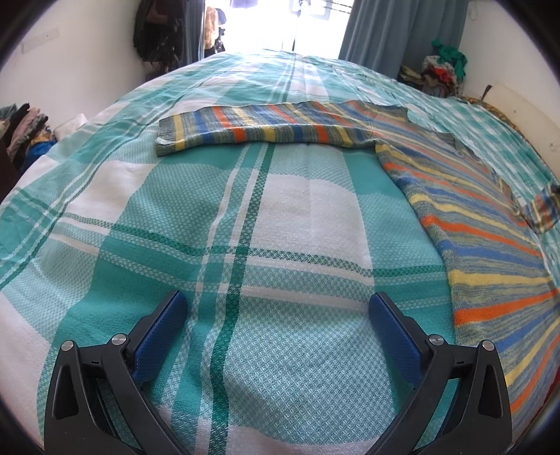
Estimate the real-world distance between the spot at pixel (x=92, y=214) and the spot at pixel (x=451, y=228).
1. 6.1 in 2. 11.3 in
2
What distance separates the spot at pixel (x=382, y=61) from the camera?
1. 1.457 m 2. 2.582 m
1
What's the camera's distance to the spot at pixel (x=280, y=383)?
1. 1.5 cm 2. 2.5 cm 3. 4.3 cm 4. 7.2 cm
4
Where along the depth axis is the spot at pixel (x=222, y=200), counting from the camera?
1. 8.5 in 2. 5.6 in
2
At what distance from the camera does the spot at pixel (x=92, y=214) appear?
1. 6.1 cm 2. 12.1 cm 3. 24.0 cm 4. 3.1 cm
2
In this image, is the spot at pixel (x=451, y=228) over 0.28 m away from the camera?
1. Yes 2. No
2
